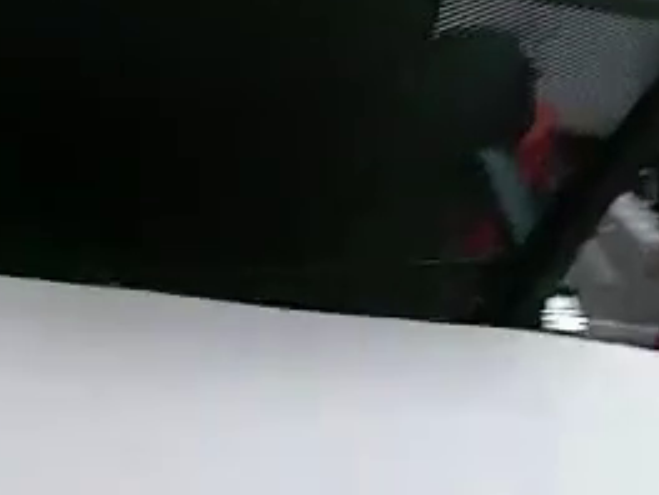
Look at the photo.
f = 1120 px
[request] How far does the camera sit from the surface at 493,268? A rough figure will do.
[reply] Roughly 0.73 metres
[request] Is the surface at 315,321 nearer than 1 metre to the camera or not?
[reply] Yes
